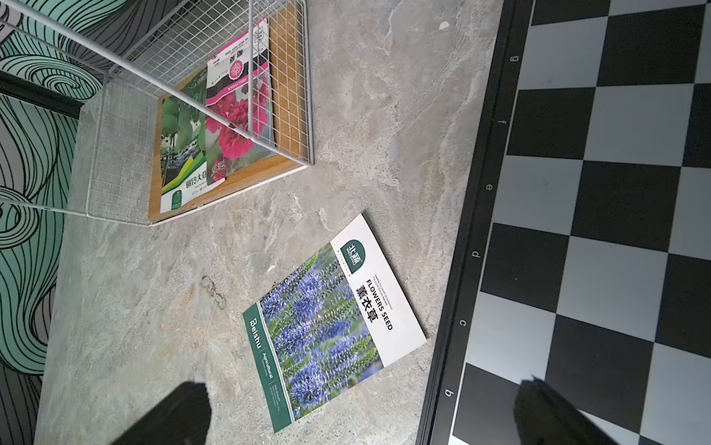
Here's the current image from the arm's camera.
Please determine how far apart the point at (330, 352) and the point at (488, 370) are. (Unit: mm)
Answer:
141 mm
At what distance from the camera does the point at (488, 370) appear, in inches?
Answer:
7.4 in
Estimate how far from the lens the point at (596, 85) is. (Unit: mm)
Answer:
182 mm
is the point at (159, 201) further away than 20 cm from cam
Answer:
yes
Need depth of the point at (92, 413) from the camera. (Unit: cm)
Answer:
49.2 cm
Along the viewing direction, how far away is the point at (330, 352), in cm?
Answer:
28.6 cm
